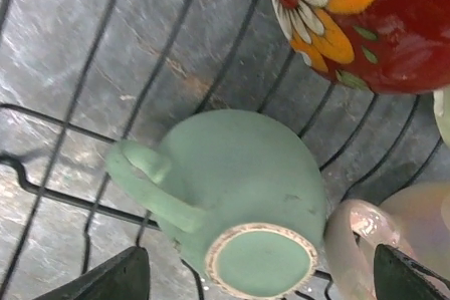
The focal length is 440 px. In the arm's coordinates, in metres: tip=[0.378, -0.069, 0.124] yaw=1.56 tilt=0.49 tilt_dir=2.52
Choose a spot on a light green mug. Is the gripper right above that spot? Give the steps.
Light green mug: at (229, 187)
Where the gripper would land: (241, 223)
Gap right in the image ~ -0.001 m
Gap up in the image ~ 0.010 m
Image right, in the arm's axes = (cos(yaw), sin(yaw)) = (cos(1.56), sin(1.56)) = (0.011, 1.000)
Image up, in the arm's axes = (-sin(yaw), cos(yaw)) = (-1.000, 0.011)
Move = gap right * image right + gap up * image up = -0.001 * (0.011, 1.000) + 0.010 * (-1.000, 0.011) = (-0.010, -0.001) m
New position = tip + move = (0.378, -0.069) + (-0.010, -0.001) = (0.368, -0.070) m
Length of the move = sqrt((-0.010)**2 + (-0.001)**2) = 0.010 m
Lined up (within 0.02 m)? 0.010 < 0.02, so yes
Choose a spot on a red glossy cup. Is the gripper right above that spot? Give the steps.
Red glossy cup: at (397, 25)
Where the gripper would land: (241, 223)
Gap right in the image ~ 0.053 m
Gap up in the image ~ 0.072 m
Image right, in the arm's axes = (cos(yaw), sin(yaw)) = (cos(1.56), sin(1.56)) = (0.011, 1.000)
Image up, in the arm's axes = (-sin(yaw), cos(yaw)) = (-1.000, 0.011)
Move = gap right * image right + gap up * image up = 0.053 * (0.011, 1.000) + 0.072 * (-1.000, 0.011) = (-0.071, 0.054) m
New position = tip + move = (0.378, -0.069) + (-0.071, 0.054) = (0.307, -0.015) m
Length of the move = sqrt((-0.071)**2 + 0.054**2) = 0.089 m
Lined up (within 0.02 m)? 0.089 >= 0.02, so no
